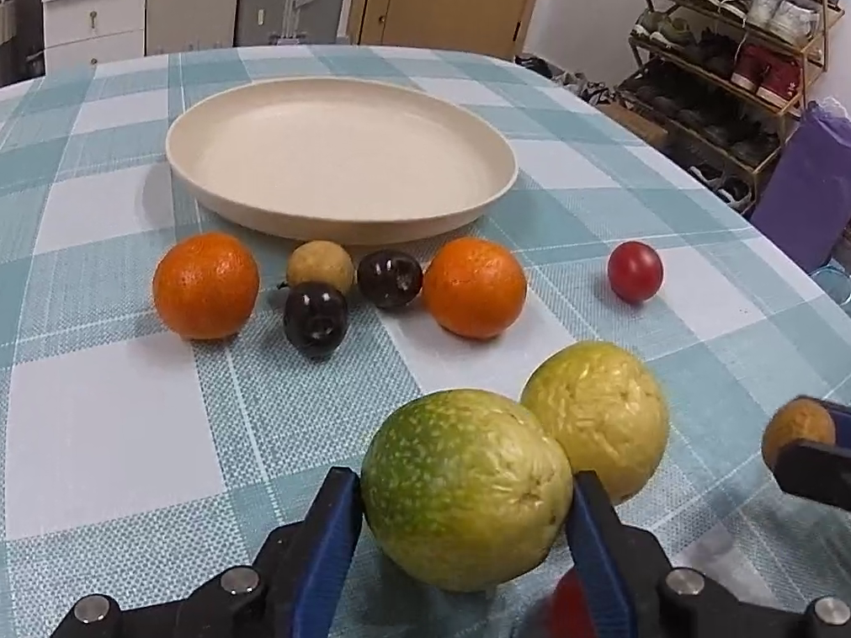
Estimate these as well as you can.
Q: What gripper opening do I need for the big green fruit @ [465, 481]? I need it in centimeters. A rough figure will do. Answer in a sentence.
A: The real width of the big green fruit @ [465, 481] is roughly 5 cm.
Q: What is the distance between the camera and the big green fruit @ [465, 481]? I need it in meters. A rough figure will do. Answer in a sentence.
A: The big green fruit @ [465, 481] lies at roughly 0.11 m from the camera.
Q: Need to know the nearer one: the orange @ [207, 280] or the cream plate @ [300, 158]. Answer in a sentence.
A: Of the orange @ [207, 280] and the cream plate @ [300, 158], nearest the camera position is the orange.
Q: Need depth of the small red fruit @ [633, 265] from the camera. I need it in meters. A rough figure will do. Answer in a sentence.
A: Along the camera's viewing axis, the small red fruit @ [633, 265] is 0.28 m out.
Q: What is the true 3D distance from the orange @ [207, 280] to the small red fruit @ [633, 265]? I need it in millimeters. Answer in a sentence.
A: The vector from the orange @ [207, 280] to the small red fruit @ [633, 265] has a length of 216 mm.
